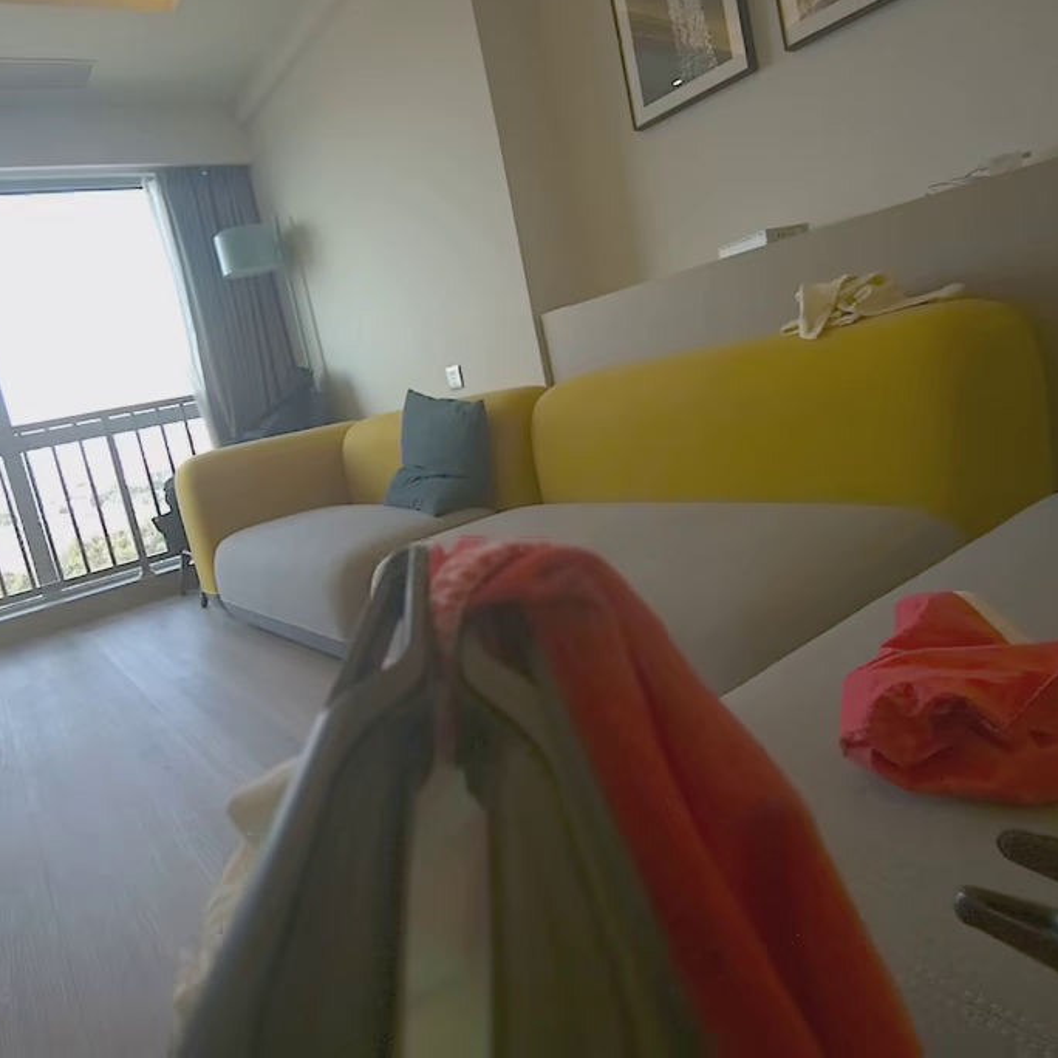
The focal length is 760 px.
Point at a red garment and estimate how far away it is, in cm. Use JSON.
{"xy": [975, 723], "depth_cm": 46.8}
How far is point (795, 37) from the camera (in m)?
1.72
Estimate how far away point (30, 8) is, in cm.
258.7
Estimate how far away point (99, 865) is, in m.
1.33
